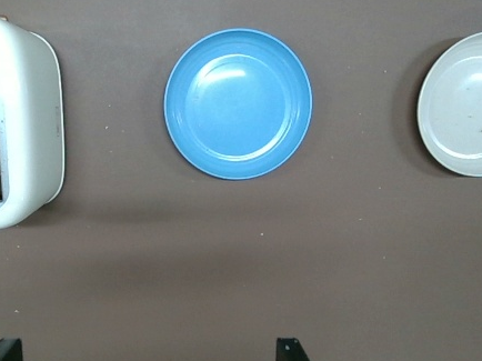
Question: Quick check: width of the round blue plate?
Answer: 19.7 centimeters

Question: How far off is the round blue plate from whoever took this picture?
Answer: 58.7 centimeters

